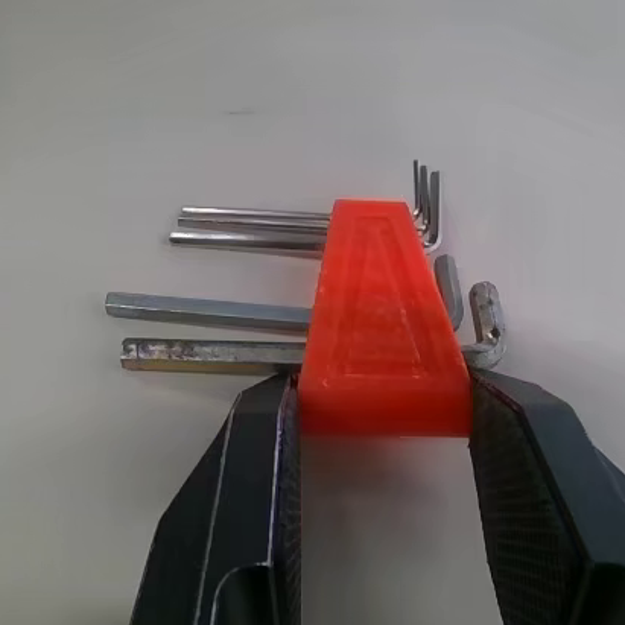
the red holder span across ... 2.2 centimeters
the red holder camera depth ... 9.7 centimeters
